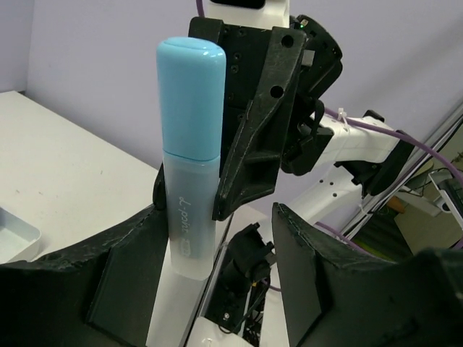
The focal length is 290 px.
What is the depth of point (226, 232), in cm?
71.9
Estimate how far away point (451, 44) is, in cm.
54.4
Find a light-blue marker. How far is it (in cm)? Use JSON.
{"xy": [192, 64], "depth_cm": 8.6}
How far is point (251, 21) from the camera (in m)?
0.191
